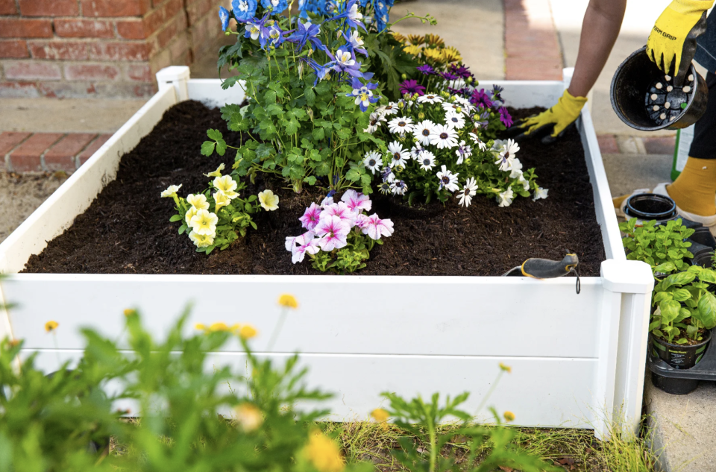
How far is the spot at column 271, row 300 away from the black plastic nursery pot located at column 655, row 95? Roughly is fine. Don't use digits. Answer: four feet
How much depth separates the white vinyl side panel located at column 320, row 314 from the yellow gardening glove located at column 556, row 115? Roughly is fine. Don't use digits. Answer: two feet
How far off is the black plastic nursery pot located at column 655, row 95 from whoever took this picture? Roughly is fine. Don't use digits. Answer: eight feet
